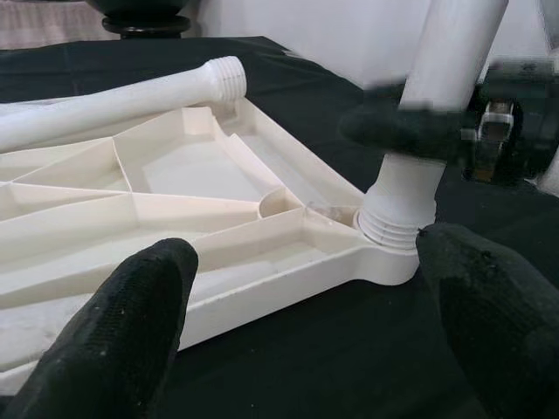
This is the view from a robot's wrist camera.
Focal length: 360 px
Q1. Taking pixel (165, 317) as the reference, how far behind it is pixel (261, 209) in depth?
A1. 195 mm

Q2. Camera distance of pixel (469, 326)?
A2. 75 mm

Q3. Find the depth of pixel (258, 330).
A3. 213 mm

